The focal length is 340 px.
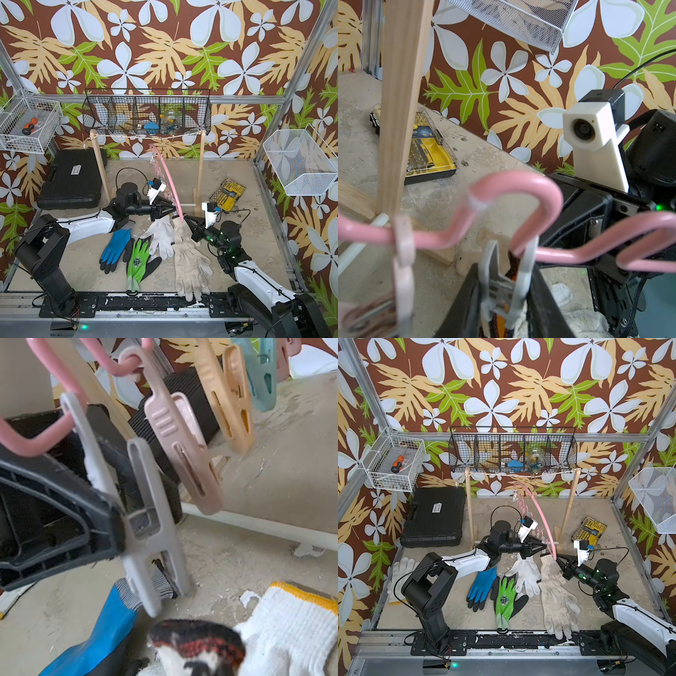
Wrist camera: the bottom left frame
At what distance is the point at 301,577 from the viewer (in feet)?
0.997

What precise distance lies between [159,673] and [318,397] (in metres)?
0.427

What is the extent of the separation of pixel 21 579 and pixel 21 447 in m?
0.063

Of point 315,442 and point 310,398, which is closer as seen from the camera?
point 315,442

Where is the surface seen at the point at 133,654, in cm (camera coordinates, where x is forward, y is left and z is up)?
(37.6, 3.5, -14.7)

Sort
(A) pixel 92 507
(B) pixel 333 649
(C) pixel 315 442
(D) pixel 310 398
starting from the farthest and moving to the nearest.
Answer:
1. (D) pixel 310 398
2. (C) pixel 315 442
3. (B) pixel 333 649
4. (A) pixel 92 507

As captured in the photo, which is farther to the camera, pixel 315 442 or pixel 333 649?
pixel 315 442

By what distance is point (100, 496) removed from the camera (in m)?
0.116

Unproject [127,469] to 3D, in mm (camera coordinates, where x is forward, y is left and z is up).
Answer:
(134, 15, 14)

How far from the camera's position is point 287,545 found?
0.338m

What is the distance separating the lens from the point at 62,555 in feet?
0.470

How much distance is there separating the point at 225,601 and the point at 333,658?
0.399 ft

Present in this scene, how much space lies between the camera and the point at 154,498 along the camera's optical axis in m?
0.121

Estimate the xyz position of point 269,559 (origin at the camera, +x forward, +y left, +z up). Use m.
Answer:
(0.343, -0.107, -0.050)

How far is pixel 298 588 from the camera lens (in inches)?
11.75

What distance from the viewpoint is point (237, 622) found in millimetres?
318

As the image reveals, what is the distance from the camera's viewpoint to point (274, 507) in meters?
0.390

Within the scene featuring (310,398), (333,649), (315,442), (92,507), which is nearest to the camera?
(92,507)

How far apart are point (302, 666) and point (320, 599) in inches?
1.99

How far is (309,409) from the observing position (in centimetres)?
48.6

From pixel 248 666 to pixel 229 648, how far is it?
201 mm

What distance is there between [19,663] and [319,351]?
661 mm
